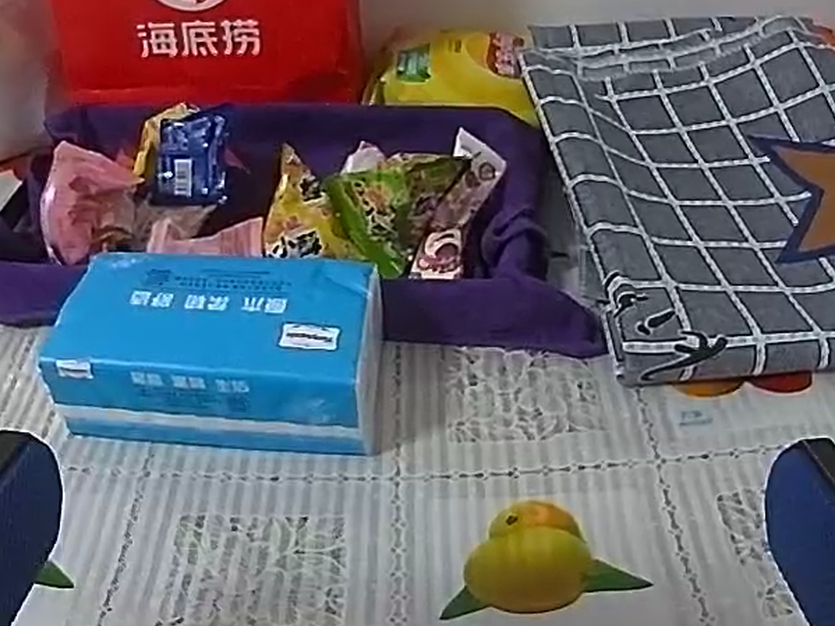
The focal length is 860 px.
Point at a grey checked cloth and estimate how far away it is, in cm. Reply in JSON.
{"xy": [664, 115], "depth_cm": 60.1}
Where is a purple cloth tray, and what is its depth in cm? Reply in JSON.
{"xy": [6, 279], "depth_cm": 46.1}
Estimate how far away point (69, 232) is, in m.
0.461
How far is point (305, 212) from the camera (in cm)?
49.6
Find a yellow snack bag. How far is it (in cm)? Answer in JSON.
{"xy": [424, 64], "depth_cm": 64.8}
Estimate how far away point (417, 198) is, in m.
0.486
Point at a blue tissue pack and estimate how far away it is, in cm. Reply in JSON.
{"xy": [261, 354], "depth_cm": 37.1}
